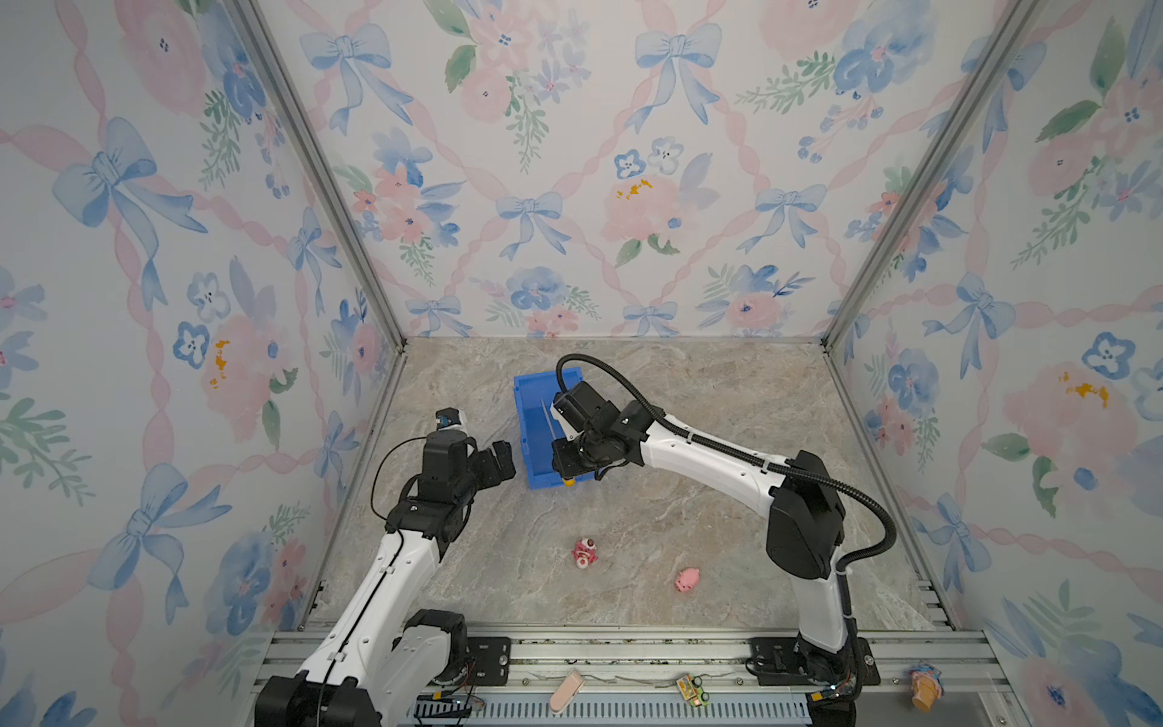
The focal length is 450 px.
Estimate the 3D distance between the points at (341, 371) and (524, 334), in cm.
45.7
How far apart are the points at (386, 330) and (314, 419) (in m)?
0.358
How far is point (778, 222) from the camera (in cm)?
99.8
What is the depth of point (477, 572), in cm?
85.2
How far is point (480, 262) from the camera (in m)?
1.071
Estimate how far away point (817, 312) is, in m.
1.195
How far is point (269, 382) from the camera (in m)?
0.756
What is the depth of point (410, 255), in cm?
105.9
